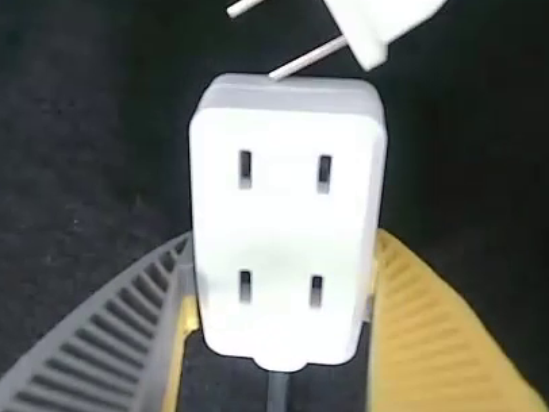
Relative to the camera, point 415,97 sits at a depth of 114 mm.
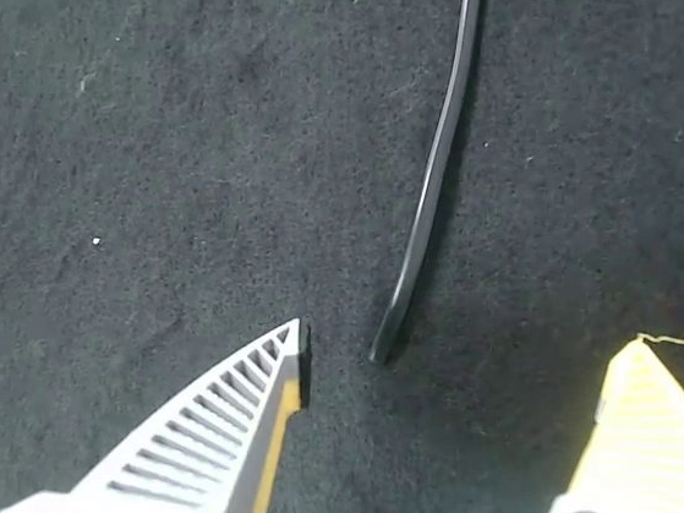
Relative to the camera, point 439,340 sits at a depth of 137 mm.
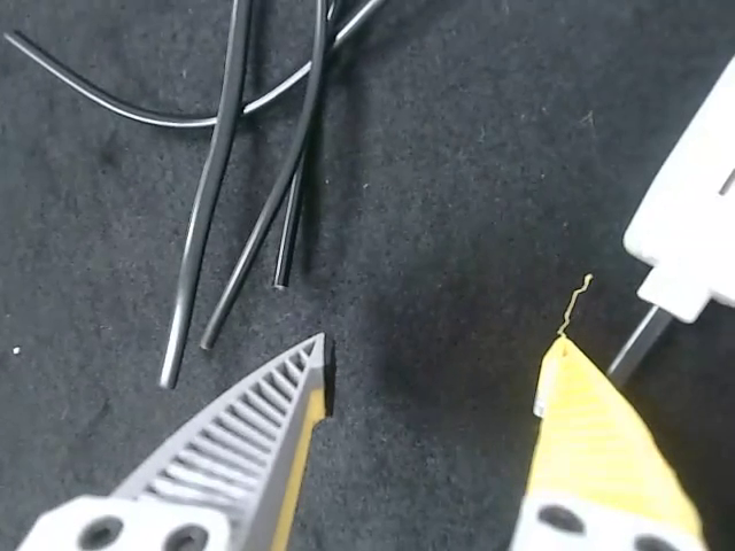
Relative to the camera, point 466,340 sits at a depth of 130 mm.
